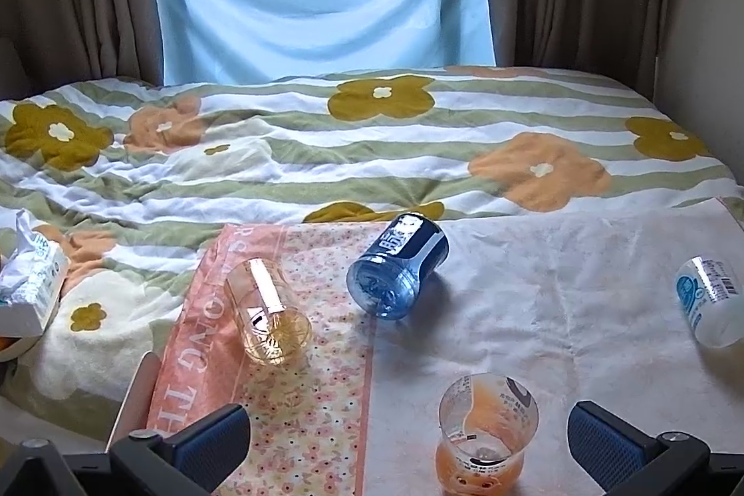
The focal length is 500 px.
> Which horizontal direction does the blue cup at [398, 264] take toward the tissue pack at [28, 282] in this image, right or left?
Left
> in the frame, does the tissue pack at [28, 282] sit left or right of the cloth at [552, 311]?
Left
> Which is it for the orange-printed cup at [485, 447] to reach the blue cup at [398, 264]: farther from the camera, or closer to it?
Farther
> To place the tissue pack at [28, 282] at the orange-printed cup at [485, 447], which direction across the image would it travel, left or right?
Right
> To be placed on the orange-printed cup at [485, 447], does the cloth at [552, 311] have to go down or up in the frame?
Down
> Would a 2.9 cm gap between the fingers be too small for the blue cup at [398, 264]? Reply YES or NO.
YES
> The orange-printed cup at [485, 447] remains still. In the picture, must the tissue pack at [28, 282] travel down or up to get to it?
Down
